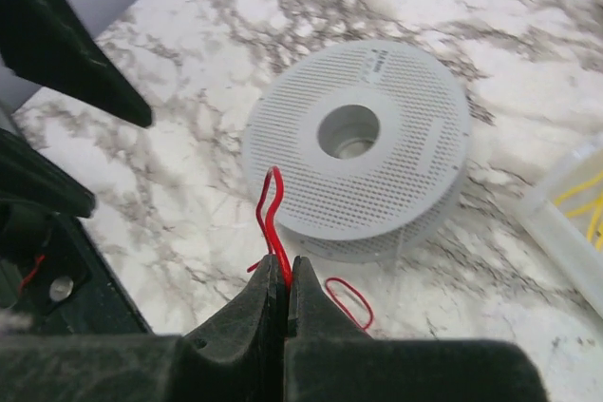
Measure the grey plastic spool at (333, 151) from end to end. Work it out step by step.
Actual size: about 19.2 cm
Opposite edges: (242, 151), (466, 151)
Size in pixels = 466 - 242 = 224 px
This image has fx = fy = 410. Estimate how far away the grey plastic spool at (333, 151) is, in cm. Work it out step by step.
Distance from the camera = focal length * actual size / size in pixels = 410 * 19.2 / 224 = 35.1 cm
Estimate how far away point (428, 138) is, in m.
0.331
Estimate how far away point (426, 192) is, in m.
0.314
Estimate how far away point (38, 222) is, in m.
0.473
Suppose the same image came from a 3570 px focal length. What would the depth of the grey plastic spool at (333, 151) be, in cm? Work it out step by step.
Distance from the camera = focal length * actual size / size in pixels = 3570 * 19.2 / 224 = 306.0 cm
